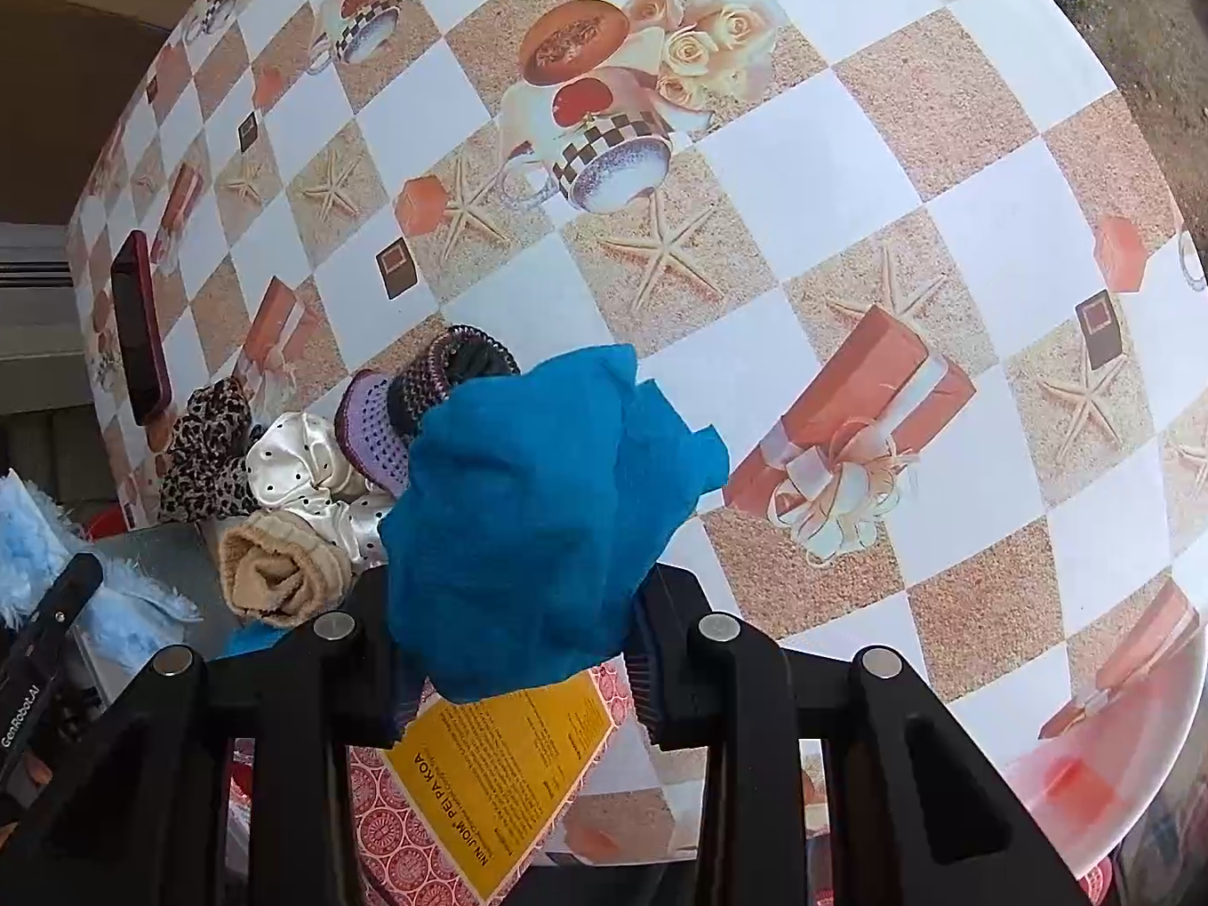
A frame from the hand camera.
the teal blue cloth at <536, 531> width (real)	0.044m
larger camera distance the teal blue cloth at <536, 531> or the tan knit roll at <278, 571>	the tan knit roll
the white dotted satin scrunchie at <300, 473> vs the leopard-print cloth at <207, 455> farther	the leopard-print cloth
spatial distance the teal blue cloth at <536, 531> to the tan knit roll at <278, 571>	0.165m
